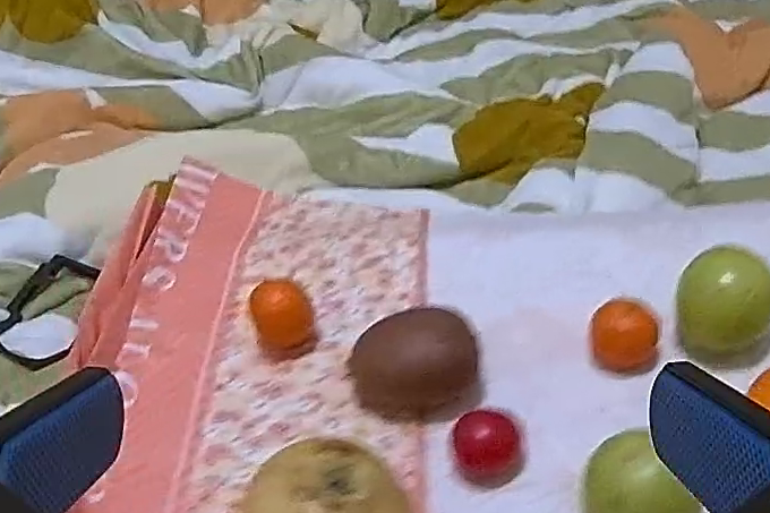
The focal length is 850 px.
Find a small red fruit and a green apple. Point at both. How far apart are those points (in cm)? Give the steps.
Small red fruit: at (489, 449), depth: about 35.4 cm
Green apple: at (728, 290), depth: about 39.3 cm
Offset in the image plane: about 13.9 cm
Depth offset = 39.3 - 35.4 = 3.9 cm
Total distance = sqrt(offset in the image plane^2 + depth offset^2) = sqrt(13.9^2 + 3.9^2) = 14.4 cm
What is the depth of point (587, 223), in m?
0.517
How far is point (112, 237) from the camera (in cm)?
83.2
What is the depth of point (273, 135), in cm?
92.0
